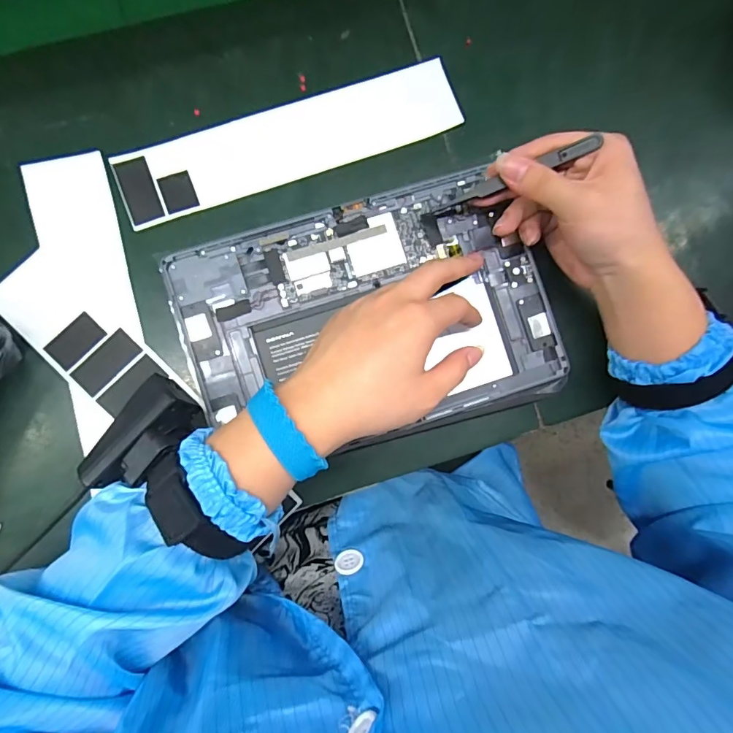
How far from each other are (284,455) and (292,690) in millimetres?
106

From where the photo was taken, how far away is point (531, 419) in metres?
0.354

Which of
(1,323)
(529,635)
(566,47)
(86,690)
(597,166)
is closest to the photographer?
(529,635)

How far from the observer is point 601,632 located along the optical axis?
8.10 inches

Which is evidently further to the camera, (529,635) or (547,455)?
(547,455)

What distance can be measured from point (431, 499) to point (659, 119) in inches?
14.43

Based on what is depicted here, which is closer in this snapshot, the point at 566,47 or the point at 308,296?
the point at 308,296

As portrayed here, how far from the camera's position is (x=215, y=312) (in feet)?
1.026

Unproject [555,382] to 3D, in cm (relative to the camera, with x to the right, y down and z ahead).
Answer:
(13.9, 1.2, 32.9)

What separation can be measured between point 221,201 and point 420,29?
212 millimetres

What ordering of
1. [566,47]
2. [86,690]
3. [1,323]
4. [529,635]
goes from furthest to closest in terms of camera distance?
[566,47]
[1,323]
[86,690]
[529,635]

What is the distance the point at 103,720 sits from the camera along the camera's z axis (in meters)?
0.229

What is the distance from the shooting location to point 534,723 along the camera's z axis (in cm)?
17.4

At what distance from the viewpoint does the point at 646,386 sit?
31.0 cm

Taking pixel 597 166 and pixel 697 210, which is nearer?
pixel 597 166

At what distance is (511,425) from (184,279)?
267 mm

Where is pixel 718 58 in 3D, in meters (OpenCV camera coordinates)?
(0.289, -0.253, 0.366)

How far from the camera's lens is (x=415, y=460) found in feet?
1.135

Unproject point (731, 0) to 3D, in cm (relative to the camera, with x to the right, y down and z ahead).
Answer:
(30.1, -30.2, 36.8)

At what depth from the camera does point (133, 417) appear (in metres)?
0.259

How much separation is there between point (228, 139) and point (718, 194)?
40.8 cm

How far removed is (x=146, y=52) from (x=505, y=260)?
310 mm

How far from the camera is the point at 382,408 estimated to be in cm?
24.9
